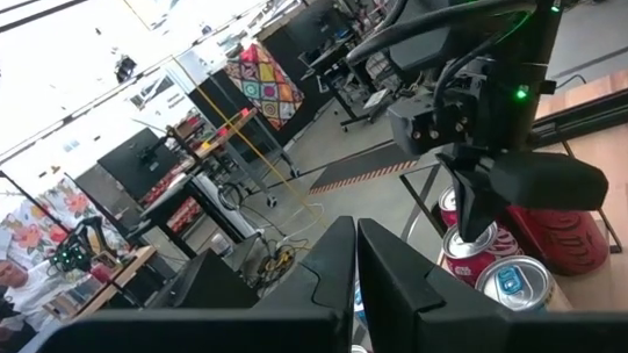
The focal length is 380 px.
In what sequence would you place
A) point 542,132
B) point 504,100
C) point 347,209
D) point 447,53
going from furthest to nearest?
1. point 347,209
2. point 542,132
3. point 504,100
4. point 447,53

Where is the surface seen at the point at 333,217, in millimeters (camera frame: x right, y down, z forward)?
(164, 338, 3119)

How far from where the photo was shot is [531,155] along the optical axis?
25.2 cm

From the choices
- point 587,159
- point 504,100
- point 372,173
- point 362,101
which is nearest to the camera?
point 504,100

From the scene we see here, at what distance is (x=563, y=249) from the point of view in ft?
1.191

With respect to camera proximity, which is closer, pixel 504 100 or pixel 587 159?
pixel 504 100

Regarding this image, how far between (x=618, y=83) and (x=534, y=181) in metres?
0.597

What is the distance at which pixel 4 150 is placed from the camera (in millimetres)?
3658

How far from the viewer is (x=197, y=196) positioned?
339.0 centimetres

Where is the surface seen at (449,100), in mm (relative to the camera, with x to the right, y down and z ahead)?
(99, -56, 270)

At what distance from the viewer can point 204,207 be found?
11.320 feet

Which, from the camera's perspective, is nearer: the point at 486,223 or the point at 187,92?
the point at 486,223

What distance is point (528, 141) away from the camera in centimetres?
28.6

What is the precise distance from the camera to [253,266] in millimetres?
3350

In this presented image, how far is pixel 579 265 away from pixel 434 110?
0.249m

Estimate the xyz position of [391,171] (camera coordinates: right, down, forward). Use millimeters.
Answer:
(641, -45, 3089)

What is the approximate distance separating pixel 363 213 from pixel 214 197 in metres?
1.407

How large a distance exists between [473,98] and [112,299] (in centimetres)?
280.7

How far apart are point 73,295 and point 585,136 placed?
2770 mm

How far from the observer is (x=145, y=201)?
3.061 meters

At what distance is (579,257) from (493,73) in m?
0.227

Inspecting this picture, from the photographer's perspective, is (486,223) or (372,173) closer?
(486,223)

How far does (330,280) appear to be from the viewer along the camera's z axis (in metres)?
0.068
